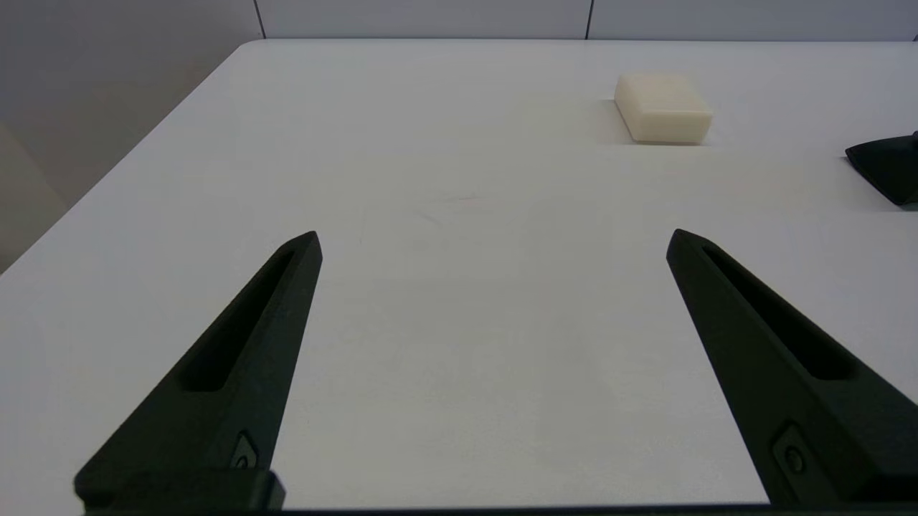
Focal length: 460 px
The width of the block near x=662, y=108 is 7.7 centimeters.
